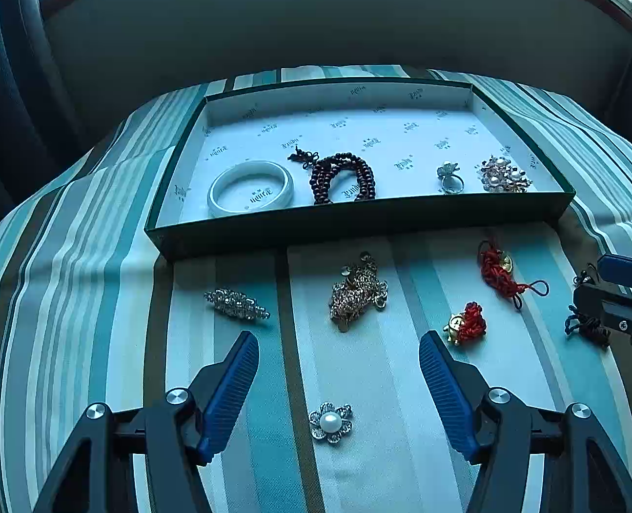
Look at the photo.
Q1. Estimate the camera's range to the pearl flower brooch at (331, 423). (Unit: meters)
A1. 0.129 meters

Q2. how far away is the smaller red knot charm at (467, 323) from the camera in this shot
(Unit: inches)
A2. 5.9 inches

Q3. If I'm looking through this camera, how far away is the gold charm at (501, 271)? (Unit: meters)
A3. 0.168 meters

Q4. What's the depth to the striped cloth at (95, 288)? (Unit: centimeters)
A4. 19.2 centimeters

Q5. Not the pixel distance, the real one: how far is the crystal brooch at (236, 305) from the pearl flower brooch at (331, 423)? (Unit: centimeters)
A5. 8.5 centimeters

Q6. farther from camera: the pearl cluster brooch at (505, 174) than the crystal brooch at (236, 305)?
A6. yes

